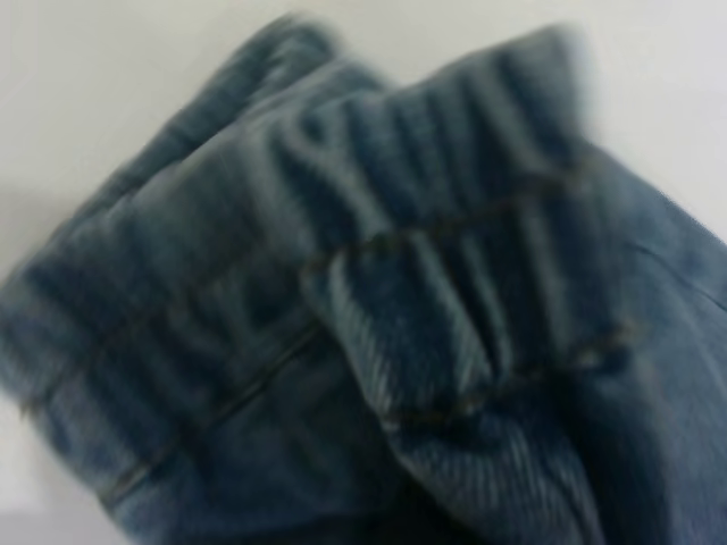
distance from camera to pixel (649, 22): 25.7 cm
